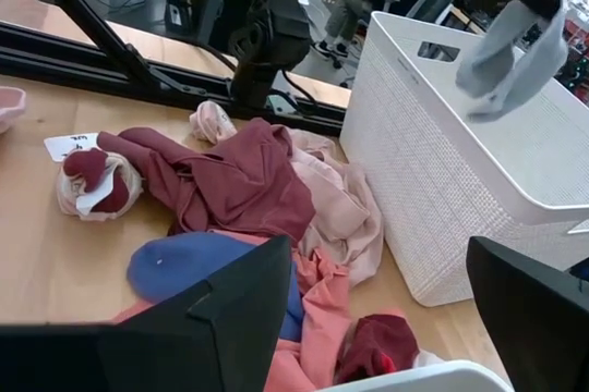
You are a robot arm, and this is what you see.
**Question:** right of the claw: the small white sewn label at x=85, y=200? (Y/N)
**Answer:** N.

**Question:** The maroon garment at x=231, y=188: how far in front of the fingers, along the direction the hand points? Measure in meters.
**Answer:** 0.233 m.

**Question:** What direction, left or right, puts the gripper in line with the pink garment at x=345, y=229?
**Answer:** Left.

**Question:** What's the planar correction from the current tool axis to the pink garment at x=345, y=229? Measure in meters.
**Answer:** Left by 0.015 m, down by 0.129 m.

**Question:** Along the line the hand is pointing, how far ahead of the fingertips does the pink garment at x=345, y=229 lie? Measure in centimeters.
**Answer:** 28.6 cm.

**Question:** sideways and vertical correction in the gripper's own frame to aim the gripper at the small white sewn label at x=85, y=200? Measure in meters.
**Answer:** Left by 0.213 m, down by 0.043 m.

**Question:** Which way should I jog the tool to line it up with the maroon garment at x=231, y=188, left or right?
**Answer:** Left.

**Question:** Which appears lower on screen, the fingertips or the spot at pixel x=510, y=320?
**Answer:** The spot at pixel x=510, y=320.

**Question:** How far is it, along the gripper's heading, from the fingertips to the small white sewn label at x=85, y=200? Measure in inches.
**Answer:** 6.2 in.

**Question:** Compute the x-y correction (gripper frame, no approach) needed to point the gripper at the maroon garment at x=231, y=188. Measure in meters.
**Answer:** Left by 0.125 m, down by 0.059 m.

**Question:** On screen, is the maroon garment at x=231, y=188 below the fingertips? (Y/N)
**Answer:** N.

